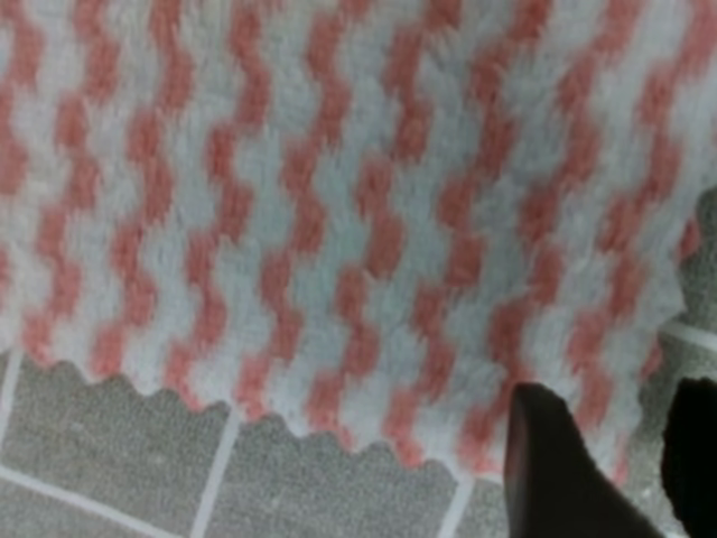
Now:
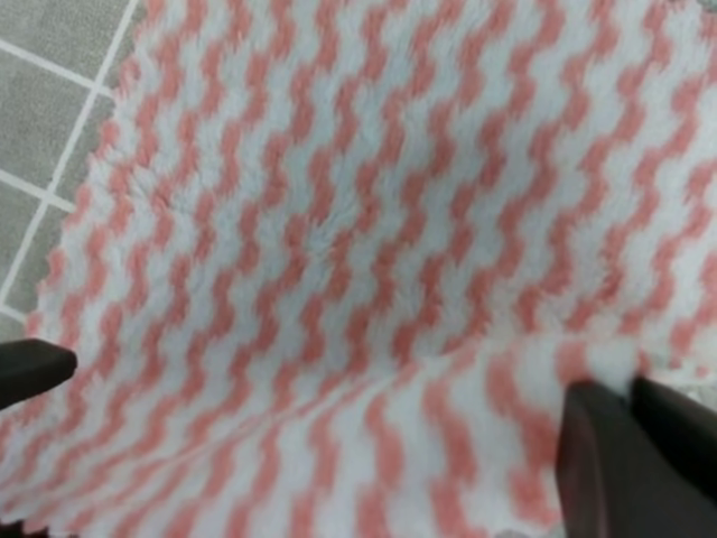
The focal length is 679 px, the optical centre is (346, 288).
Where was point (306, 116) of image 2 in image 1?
out of view
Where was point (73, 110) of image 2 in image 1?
out of view
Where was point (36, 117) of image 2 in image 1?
out of view
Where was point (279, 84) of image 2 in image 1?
out of view
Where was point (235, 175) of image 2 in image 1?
out of view
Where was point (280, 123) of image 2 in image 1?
out of view
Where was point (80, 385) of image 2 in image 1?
out of view
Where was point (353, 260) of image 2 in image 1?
out of view
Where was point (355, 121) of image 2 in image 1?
out of view
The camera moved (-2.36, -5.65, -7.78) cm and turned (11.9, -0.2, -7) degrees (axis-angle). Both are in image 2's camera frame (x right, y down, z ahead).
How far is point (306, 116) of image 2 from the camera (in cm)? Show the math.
Same point in image 1: out of view, so can't triangulate
Estimated depth ~ 17.9 cm
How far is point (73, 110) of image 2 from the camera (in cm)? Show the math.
Same point in image 1: out of view, so can't triangulate
Estimated depth ~ 22.7 cm
